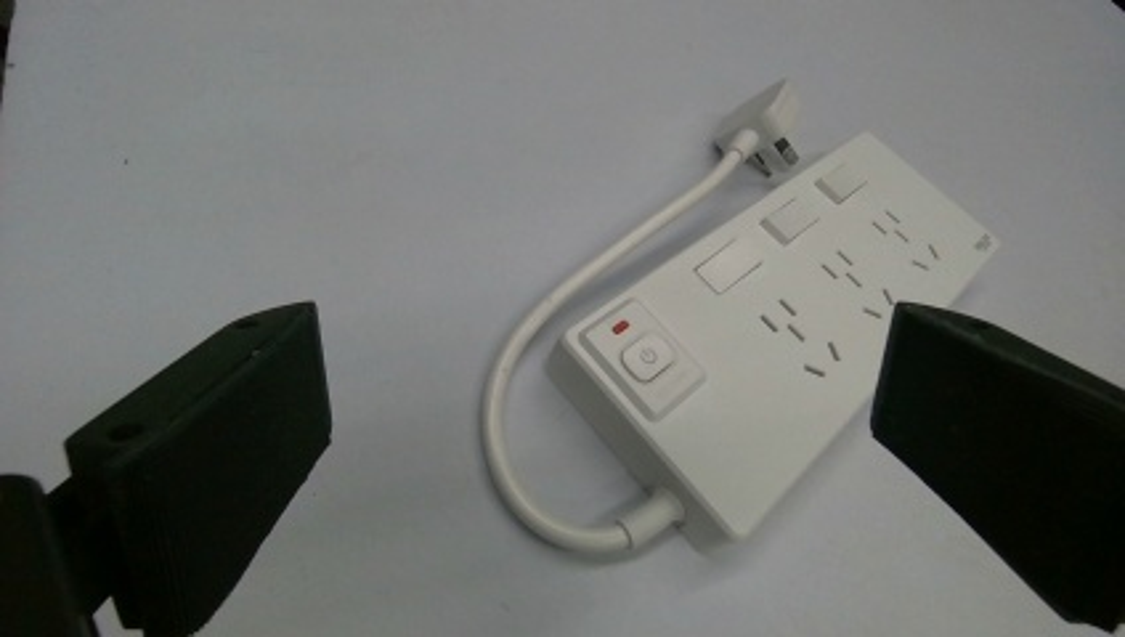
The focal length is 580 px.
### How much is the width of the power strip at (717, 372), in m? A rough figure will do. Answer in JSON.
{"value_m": 0.08}

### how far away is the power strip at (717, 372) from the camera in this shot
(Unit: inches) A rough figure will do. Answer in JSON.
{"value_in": 8}

